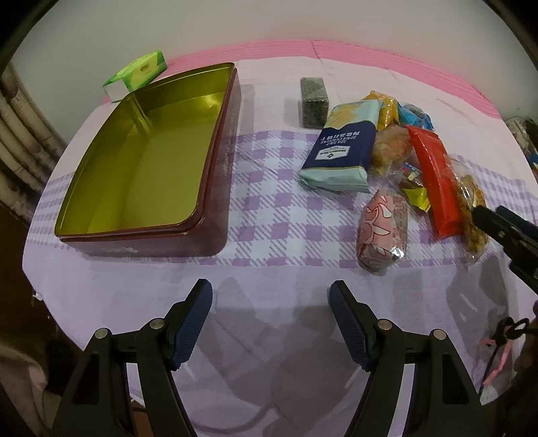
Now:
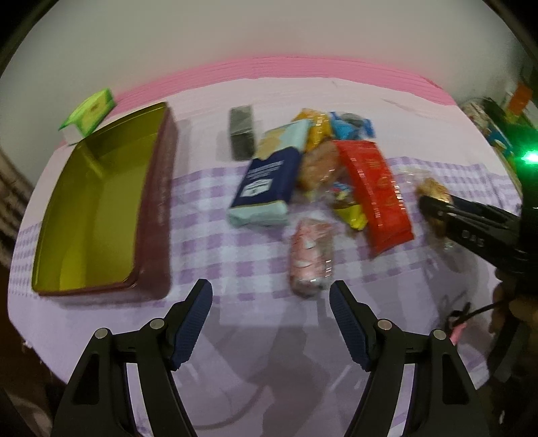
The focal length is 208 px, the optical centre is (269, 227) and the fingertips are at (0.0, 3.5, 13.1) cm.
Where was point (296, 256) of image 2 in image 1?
[375, 222]
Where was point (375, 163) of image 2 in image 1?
[440, 153]
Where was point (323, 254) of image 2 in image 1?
[399, 226]
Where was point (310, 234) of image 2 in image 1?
[387, 204]
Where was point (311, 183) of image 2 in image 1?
[385, 159]
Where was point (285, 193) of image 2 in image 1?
[364, 161]
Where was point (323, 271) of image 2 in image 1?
[399, 243]
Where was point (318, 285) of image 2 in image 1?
[394, 255]
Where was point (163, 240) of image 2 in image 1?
[225, 192]
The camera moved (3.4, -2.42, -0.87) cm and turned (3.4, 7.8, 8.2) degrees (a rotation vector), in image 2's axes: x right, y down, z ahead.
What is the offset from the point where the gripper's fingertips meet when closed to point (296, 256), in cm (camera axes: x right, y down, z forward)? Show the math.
Match in image 1: (375, 222)
Lens distortion: too large to triangulate
Depth ≈ 14.6 cm
Right of the camera = (x − centre x) × depth ÷ focal length = (296 − 269) × 14.6 ÷ 208 = 1.9 cm
Down from the camera = (y − centre y) × depth ÷ focal length = (256 − 227) × 14.6 ÷ 208 = 2.0 cm
Offset = (right, down, depth) − fingertips = (1.9, 2.0, 14.6) − (0.0, 3.5, 13.1) = (1.9, -1.5, 1.5) cm
Would the fingertips close on that exact spot? no
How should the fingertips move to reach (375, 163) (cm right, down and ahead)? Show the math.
Match in image 1: (440, 153)
Lens distortion: too large to triangulate
Depth ≈ 17.8 cm
Right of the camera ≈ 10.3 cm
Down from the camera ≈ -6.2 cm
Offset = (right, down, depth) − fingertips = (10.3, -6.2, 17.8) − (0.0, 3.5, 13.1) = (10.3, -9.7, 4.7) cm
Would the fingertips close on that exact spot? no
